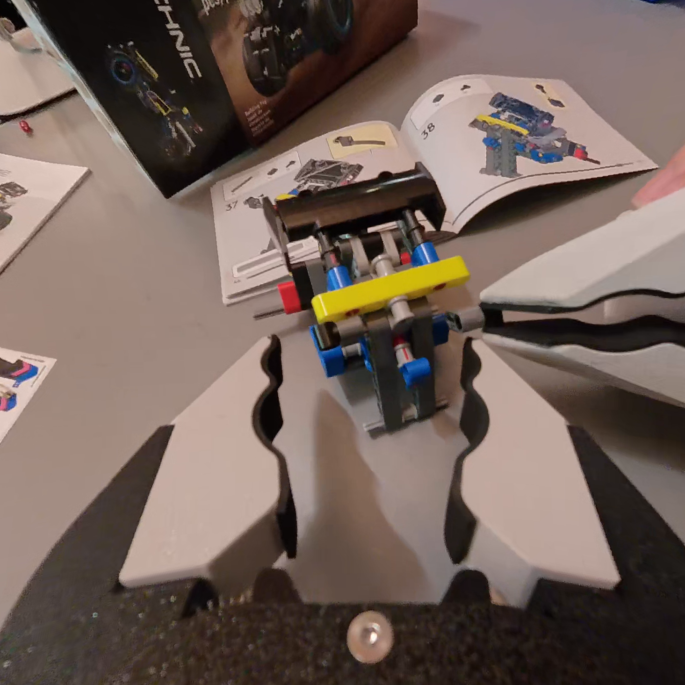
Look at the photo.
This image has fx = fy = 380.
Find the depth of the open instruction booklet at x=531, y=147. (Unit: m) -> Approximately 0.219 meters.
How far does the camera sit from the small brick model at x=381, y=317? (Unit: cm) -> I'd say 13.1 centimeters.
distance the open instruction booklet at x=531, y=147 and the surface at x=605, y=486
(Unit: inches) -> roughly 8.3 inches
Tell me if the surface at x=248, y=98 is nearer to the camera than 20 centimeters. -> nope
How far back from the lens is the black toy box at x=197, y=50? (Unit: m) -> It's about 0.236 meters away.
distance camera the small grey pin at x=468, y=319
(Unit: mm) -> Depth: 122 millimeters.
